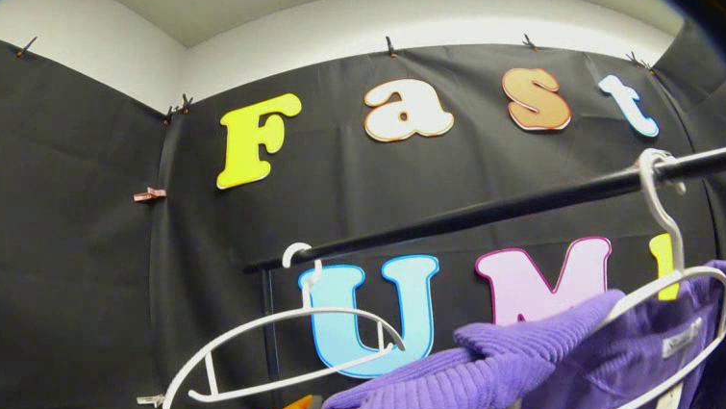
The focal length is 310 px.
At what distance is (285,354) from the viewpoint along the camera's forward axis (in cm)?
64.3

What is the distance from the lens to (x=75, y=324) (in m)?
0.493

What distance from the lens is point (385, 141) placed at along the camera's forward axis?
78.9 centimetres

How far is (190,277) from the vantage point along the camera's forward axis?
78.7cm

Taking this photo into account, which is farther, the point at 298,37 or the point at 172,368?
the point at 298,37

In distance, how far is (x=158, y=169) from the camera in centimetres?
99.2

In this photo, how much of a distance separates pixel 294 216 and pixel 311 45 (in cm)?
124.8

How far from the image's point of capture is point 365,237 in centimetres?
30.3

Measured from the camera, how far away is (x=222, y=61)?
1.666 m

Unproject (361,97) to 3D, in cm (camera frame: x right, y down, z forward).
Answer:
(0.1, -36.0, 86.2)

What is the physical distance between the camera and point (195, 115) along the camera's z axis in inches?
41.03

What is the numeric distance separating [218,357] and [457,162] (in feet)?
2.845

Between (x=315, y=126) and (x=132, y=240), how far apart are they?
2.368ft

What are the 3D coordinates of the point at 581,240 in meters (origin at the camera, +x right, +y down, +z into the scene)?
(0.515, 0.068, 0.586)

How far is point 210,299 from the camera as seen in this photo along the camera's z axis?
2.448ft

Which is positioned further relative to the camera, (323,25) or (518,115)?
(323,25)

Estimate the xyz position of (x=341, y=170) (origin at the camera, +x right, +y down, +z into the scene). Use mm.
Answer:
(-53, -99, 785)

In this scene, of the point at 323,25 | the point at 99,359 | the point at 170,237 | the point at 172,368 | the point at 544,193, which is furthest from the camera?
the point at 323,25

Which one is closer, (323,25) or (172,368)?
(172,368)

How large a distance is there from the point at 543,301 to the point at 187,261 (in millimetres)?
969

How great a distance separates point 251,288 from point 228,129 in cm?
60.6

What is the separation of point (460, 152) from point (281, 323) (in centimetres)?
65.2

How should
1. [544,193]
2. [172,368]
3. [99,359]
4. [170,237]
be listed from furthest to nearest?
[170,237] → [172,368] → [99,359] → [544,193]
